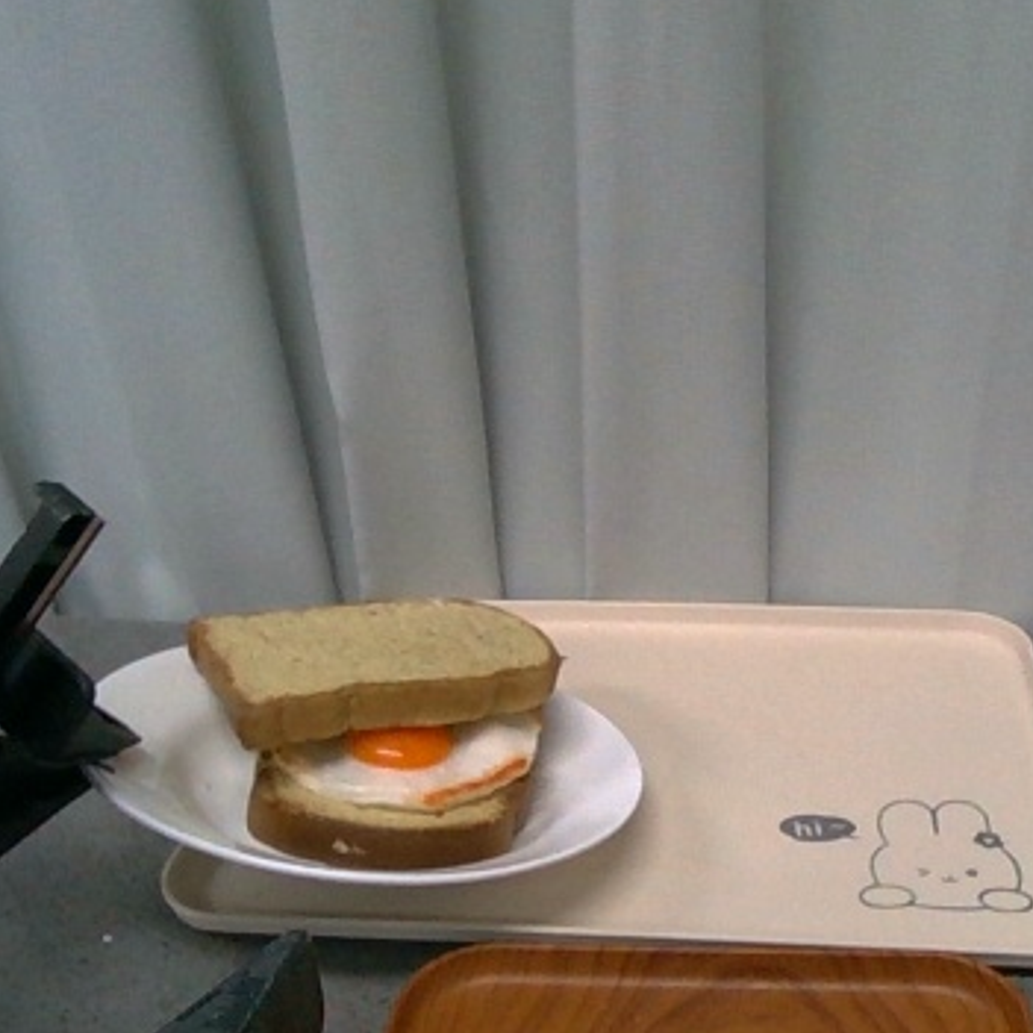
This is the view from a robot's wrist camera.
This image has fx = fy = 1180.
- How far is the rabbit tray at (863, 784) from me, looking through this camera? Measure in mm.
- Somewhere near 534 millimeters.
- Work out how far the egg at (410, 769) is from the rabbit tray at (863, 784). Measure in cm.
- 20.4 centimeters or so.
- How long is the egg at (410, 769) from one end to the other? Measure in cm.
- I'd guess 9.1 centimeters.
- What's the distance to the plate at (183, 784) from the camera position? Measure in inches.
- It's 17.7 inches away.
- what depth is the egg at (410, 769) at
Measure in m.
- The depth is 0.457 meters.
